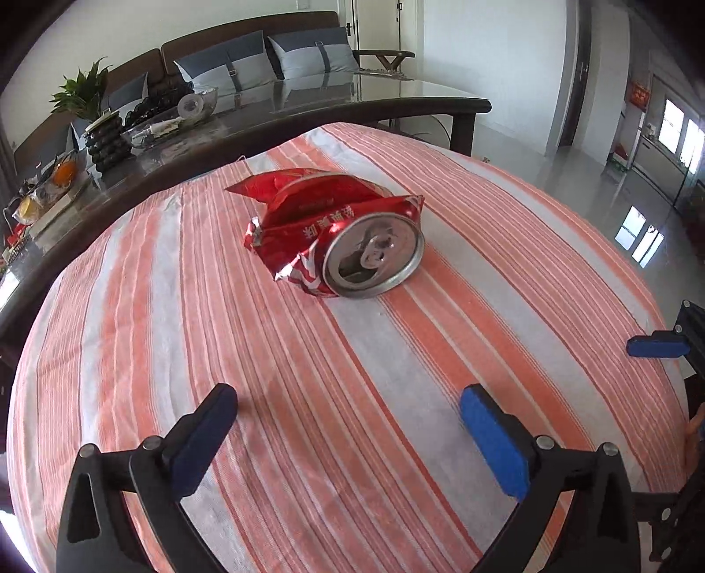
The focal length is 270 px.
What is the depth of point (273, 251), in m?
0.12
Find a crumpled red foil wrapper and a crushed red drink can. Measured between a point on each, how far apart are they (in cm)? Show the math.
Crumpled red foil wrapper: at (308, 194), depth ≈ 12.1 cm
Crushed red drink can: at (375, 255), depth ≈ 12.6 cm
Difference in the image plane ≈ 4.4 cm
Depth difference = 12.6 − 12.1 = 0.5 cm
Straight-line distance = √(difference in the image plane² + depth difference²) = √(4.4² + 0.5²) = 4.4 cm
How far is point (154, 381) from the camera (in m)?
0.12
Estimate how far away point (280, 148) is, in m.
0.28
